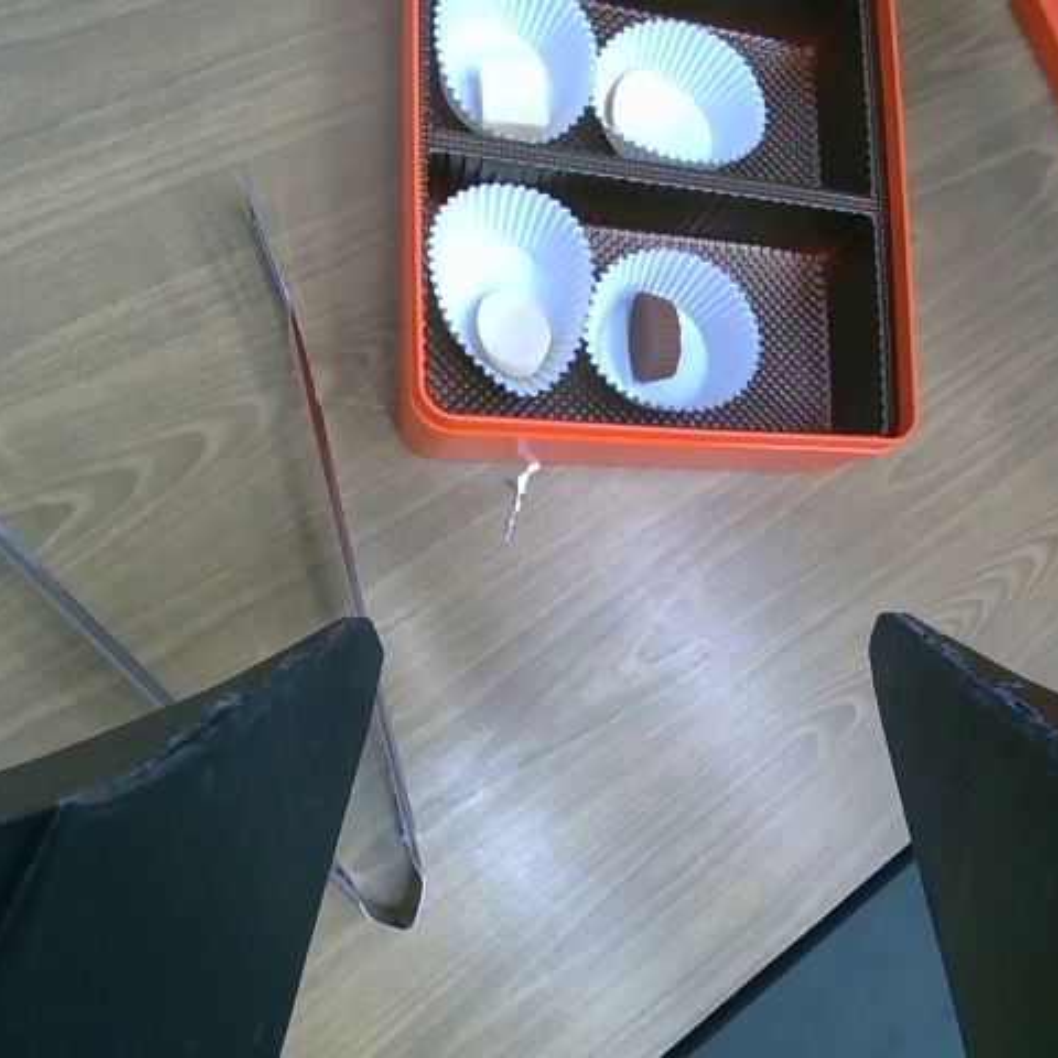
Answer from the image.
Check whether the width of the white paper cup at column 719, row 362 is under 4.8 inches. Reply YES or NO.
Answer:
YES
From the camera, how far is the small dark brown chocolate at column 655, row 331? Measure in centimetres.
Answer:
Somewhere near 35.1 centimetres.
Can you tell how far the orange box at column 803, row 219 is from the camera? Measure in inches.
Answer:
Roughly 14.4 inches.
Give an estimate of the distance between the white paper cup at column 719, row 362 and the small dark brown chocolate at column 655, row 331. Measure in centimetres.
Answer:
Around 3.0 centimetres.
